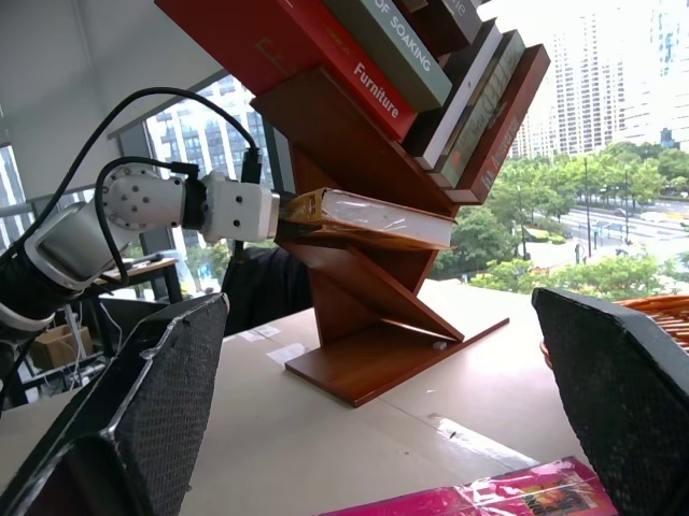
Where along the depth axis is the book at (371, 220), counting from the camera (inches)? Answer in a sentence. From the viewpoint of this photo, the book at (371, 220) is 14 in away.
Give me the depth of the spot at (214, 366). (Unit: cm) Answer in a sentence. The spot at (214, 366) has a depth from the camera of 9 cm.
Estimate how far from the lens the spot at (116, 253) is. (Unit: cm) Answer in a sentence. In camera coordinates, the spot at (116, 253) has a depth of 34 cm.
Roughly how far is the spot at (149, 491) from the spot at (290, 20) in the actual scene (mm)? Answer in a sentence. The vector from the spot at (149, 491) to the spot at (290, 20) has a length of 351 mm.
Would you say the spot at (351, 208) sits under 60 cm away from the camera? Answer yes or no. Yes.
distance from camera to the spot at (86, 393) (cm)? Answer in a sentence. The depth of the spot at (86, 393) is 6 cm.
